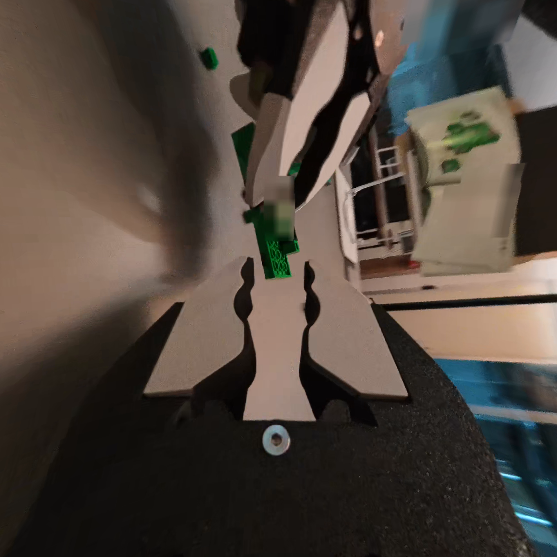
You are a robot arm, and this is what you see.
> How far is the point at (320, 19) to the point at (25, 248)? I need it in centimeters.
14.4 cm
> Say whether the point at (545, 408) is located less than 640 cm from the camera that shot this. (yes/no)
yes
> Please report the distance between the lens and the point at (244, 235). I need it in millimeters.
208 mm
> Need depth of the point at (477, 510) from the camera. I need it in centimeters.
4.3 cm
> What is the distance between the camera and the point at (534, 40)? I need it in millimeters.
3171 mm
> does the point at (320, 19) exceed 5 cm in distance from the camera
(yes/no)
yes
